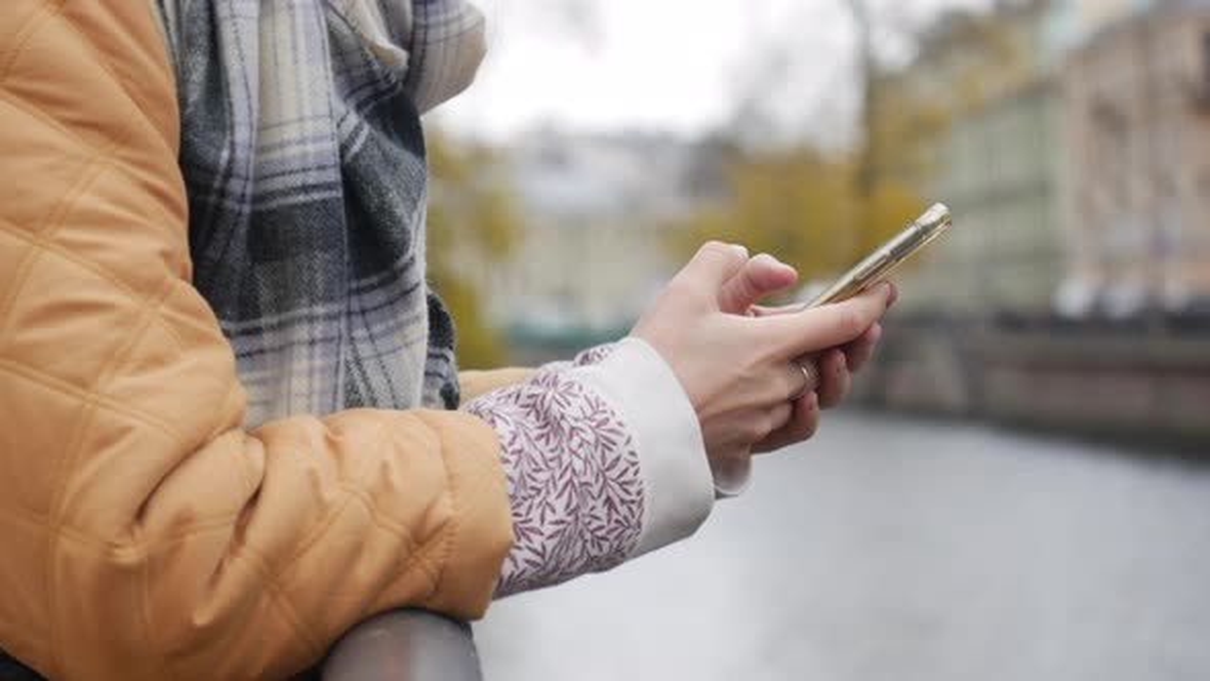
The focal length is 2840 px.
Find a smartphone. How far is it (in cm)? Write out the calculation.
Position in the image: (886, 257)
Edge pixels: (802, 308), (948, 212)
Size in the image = √((948 − 802)² + (308 − 212)²) = 175 px
True size ≈ 9.4 cm
Distance = focal length × true size / size in the image = 2840 × 9.4 / 175 = 152.5 cm
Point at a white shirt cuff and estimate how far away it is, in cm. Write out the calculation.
Position in the image: (657, 439)
Edge pixels: (626, 339), (688, 536)
Size in the image = √((688 − 626)² + (536 − 339)²) = 207 px
True size ≈ 10.5 cm
Distance = focal length × true size / size in the image = 2840 × 10.5 / 207 = 144.1 cm
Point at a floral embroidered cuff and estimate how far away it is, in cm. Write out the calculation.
Position in the image: (595, 464)
Edge pixels: (538, 587), (649, 347)
Size in the image = √((649 − 538)² + (587 − 347)²) = 264 px
True size ≈ 13.4 cm
Distance = focal length × true size / size in the image = 2840 × 13.4 / 264 = 144.2 cm
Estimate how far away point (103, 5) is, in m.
1.330
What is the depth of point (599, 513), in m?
1.430
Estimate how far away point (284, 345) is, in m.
1.475
